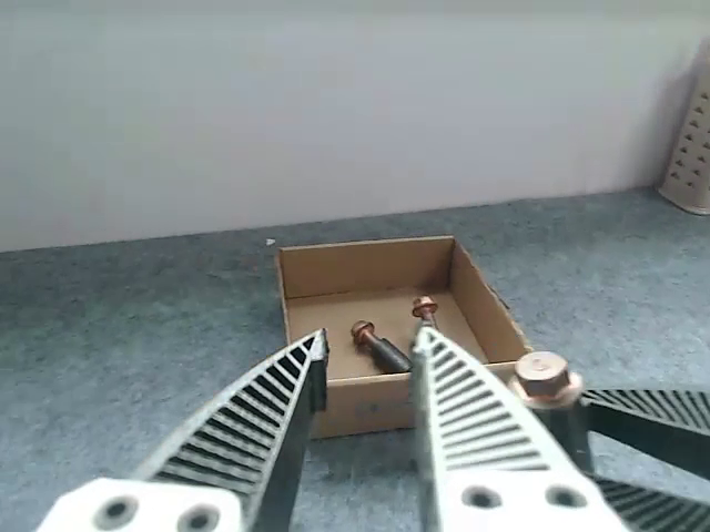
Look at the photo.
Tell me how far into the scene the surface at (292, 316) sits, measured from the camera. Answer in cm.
It's roughly 41.0 cm from the lens.

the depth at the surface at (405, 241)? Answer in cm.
I'd say 42.1 cm.

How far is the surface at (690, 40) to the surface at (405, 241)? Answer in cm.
Close to 41.4 cm.

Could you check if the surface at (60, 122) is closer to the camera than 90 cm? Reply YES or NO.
YES.

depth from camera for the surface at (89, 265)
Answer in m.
Its depth is about 0.459 m.

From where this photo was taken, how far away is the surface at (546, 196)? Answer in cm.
61.1 cm.

